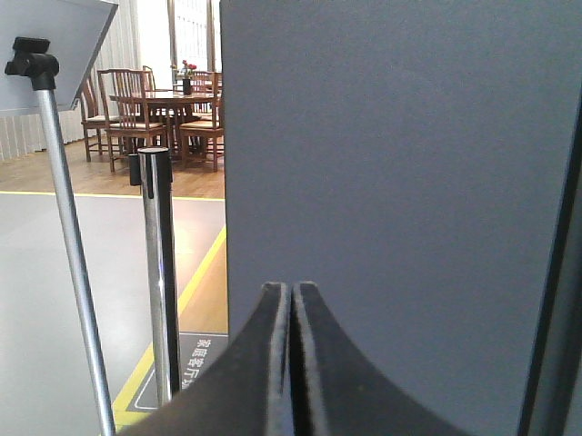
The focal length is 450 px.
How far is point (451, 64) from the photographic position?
44.4 cm

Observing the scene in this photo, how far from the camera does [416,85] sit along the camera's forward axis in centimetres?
45.5

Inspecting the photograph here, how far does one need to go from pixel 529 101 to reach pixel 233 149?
0.998 ft

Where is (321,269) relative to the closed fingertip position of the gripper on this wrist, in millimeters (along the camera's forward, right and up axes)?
(409, 38, -51)

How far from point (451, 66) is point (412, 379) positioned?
36.3 centimetres

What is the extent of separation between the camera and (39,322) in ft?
6.21

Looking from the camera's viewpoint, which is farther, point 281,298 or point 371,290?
point 371,290

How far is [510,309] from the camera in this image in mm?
509

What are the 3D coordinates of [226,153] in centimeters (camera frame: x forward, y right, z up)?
(50.0, -6.8, 5.2)

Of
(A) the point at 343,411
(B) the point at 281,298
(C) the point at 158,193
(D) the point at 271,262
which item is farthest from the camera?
(C) the point at 158,193

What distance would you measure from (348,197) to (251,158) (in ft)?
0.38

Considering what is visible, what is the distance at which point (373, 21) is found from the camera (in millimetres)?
444

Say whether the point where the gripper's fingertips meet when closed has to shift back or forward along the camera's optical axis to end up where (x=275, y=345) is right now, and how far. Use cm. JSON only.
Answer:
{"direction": "back", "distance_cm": 3.5}

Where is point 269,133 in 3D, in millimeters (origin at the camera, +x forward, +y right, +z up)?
(488, -21, 72)

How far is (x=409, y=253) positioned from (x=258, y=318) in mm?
437

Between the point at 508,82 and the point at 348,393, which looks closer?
the point at 348,393

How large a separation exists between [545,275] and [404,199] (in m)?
0.17

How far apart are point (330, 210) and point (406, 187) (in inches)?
3.40

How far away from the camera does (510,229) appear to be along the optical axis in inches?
19.05

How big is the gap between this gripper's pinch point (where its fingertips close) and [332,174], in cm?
38.1

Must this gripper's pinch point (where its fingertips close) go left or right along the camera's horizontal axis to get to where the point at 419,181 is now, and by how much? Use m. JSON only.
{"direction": "right", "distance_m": 0.140}

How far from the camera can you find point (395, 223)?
500 mm

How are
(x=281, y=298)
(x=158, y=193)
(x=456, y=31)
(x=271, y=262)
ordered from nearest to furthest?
(x=281, y=298), (x=456, y=31), (x=271, y=262), (x=158, y=193)

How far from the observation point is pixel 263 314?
0.320ft

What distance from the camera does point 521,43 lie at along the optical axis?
43.1 cm

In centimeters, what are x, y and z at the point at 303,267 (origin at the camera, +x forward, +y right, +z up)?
(53.1, 1.7, -7.9)
